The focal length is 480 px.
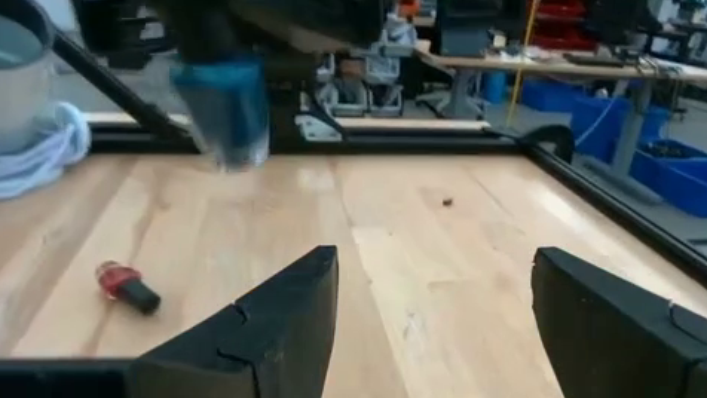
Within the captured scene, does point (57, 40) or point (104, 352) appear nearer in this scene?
point (104, 352)

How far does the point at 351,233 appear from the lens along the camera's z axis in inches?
18.37

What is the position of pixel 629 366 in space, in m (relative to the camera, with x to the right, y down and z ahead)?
(0.041, 0.025, 0.069)

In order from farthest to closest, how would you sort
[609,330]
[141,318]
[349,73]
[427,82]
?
[427,82] → [349,73] → [141,318] → [609,330]

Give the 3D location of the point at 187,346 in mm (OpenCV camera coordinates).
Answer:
(-21, 19, 64)

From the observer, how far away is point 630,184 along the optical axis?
284.5 cm

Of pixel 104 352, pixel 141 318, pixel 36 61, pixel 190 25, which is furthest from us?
pixel 36 61

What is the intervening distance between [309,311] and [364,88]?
222.7 cm

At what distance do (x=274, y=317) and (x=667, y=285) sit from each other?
17.79 inches

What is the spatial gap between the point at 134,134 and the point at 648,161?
9.934 ft

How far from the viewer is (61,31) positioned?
21.15 inches

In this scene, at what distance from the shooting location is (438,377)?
0.995 ft

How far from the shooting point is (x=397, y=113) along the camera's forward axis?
90.41 inches

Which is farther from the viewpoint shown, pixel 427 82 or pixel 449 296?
pixel 427 82

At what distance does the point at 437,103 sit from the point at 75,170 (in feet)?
10.352

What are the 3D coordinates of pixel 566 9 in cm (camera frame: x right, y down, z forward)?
(190.5, -169.2, 410.2)

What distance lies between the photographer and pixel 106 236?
1.429 feet

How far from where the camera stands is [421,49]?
7.400ft

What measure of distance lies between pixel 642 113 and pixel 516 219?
2737mm

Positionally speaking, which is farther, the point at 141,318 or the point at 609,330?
the point at 141,318

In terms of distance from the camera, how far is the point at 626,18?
10.763 ft

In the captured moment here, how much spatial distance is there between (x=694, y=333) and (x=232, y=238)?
0.413 metres

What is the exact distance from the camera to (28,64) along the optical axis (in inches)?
17.63
